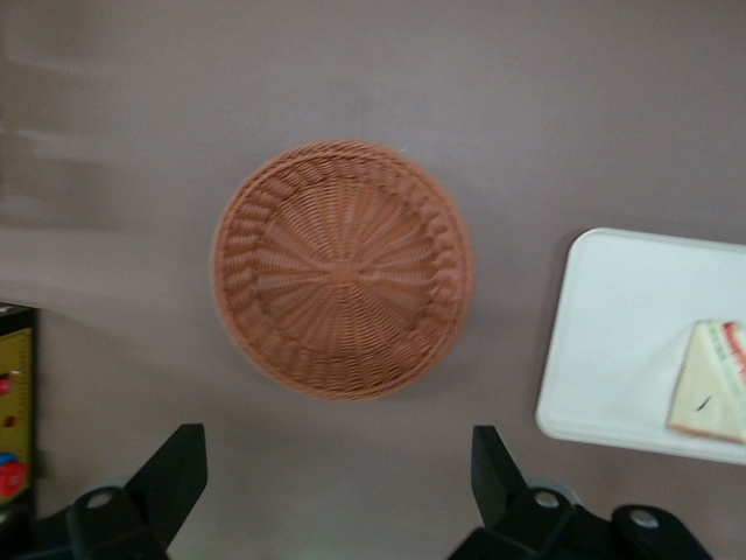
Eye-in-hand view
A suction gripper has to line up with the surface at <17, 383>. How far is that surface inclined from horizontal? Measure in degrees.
about 90°
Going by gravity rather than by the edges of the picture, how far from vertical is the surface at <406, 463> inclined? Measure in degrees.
about 90°
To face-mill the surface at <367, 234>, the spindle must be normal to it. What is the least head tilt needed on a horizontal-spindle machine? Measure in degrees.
about 88°
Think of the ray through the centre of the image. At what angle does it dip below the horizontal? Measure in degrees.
about 80°
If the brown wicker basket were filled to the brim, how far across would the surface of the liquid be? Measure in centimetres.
about 27.3 cm
